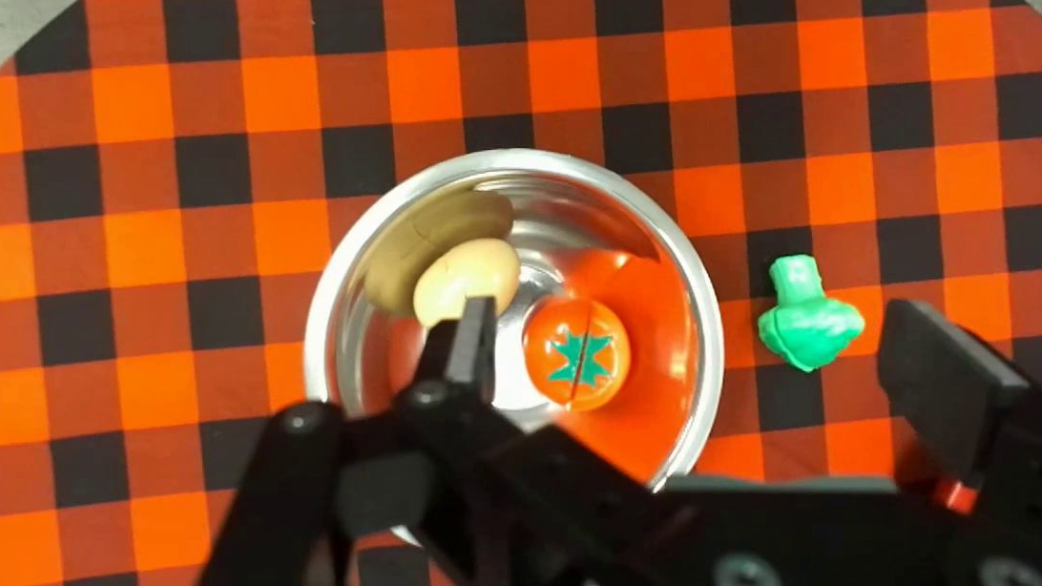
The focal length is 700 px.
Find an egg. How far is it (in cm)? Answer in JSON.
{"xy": [467, 274], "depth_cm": 37.2}
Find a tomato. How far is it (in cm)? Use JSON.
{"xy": [577, 356], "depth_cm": 37.5}
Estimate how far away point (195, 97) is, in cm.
40.2
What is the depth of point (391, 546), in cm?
41.6
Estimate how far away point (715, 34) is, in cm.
42.1
